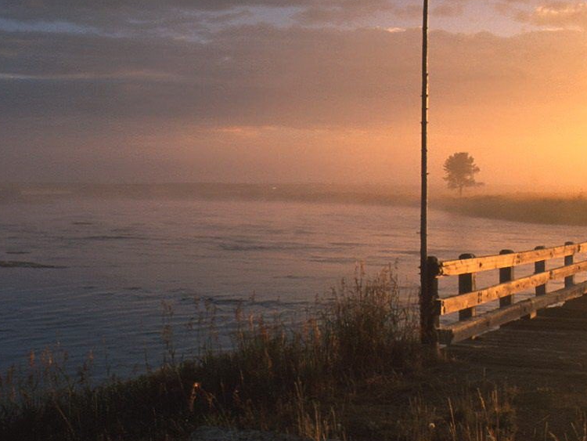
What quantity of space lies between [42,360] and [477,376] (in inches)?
344

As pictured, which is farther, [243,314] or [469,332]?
[243,314]

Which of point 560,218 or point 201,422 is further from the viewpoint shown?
point 560,218

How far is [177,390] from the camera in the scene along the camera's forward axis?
387 inches

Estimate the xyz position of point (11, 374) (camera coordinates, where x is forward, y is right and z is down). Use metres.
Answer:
(10.42, -3.12, 1.71)

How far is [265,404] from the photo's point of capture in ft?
26.1

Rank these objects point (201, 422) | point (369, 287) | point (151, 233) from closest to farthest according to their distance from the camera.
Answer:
1. point (201, 422)
2. point (369, 287)
3. point (151, 233)

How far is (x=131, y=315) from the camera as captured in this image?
20.2m

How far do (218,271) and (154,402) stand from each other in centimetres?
2040

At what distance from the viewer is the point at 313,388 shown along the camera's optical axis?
27.4 ft

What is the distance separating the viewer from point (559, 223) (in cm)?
6788

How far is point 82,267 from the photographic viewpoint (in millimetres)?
31233

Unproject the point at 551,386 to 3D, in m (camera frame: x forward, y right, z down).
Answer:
(8.53, 2.60, 1.68)

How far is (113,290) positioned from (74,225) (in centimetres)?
3506

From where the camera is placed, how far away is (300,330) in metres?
15.8

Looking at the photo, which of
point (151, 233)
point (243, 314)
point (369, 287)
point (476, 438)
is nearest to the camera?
point (476, 438)

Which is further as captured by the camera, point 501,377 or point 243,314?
point 243,314

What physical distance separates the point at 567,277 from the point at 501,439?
421 inches

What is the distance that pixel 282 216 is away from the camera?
7373 centimetres

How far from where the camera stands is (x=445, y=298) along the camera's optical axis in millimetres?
10682

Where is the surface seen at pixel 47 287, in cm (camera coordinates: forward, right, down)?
(2589, -685, 183)

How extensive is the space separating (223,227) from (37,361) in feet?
134

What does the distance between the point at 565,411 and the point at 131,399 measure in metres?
4.73
